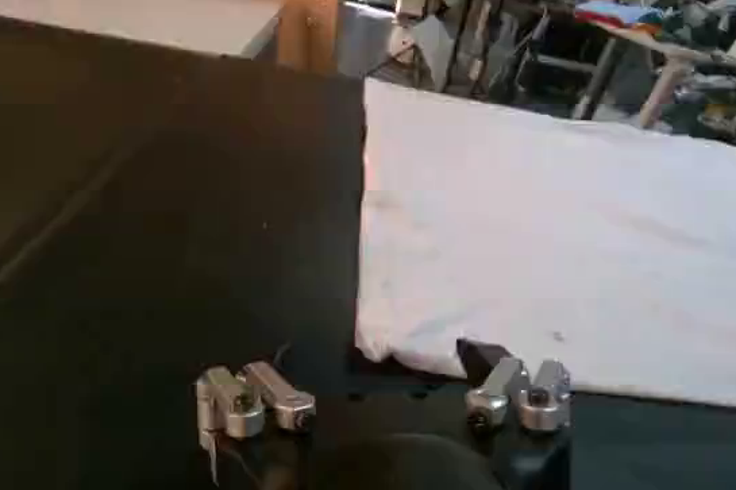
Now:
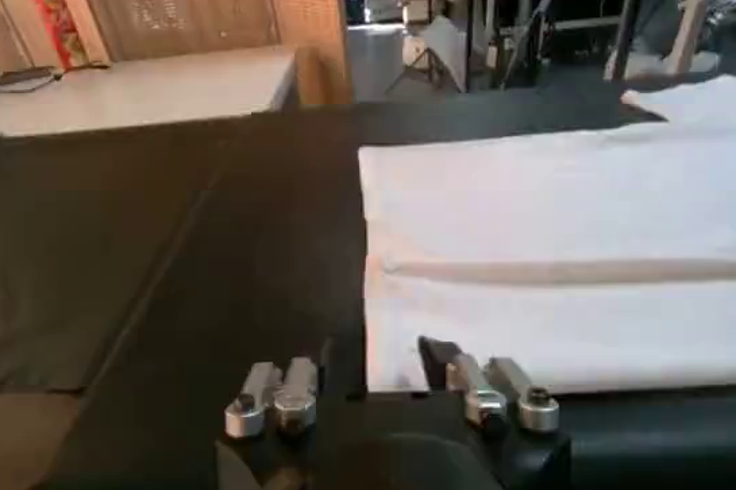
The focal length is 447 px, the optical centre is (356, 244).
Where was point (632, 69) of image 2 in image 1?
[600, 117]
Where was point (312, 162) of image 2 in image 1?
[281, 128]
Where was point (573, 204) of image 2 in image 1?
[564, 248]
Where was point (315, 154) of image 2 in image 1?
[286, 120]
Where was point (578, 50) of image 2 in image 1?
[552, 87]
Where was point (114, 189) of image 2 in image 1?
[28, 98]
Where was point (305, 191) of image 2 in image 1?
[267, 159]
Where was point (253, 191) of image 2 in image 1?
[204, 144]
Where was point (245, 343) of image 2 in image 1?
[151, 340]
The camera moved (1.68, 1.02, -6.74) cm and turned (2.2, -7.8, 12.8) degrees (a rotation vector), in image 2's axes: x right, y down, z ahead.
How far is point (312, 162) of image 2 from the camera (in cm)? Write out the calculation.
In image 1: (281, 128)
Lens distortion: small
With the camera's turn undone = (281, 128) rotated by (-2.2, 7.8, -12.8) degrees = (321, 160)
Disparity in x = 321 - 312 = 9 px, too small to triangulate
Estimated depth ≈ 54.7 cm
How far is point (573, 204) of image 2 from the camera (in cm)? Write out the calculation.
In image 1: (564, 248)
Lens distortion: small
With the camera's turn undone = (564, 248) rotated by (-2.2, 7.8, -12.8) degrees = (640, 209)
Disparity in x = 640 - 573 = 67 px
Pixels from centre = 640 - 356 = 284 px
Depth = (focal length · move right - pixels from centre · move ahead) / disparity = (447 · 1.68 - 284 · (-6.74)) / 67 = (750.96 - (-1914.16)) / 67 = 2665.12 / 67 = 39.8 cm
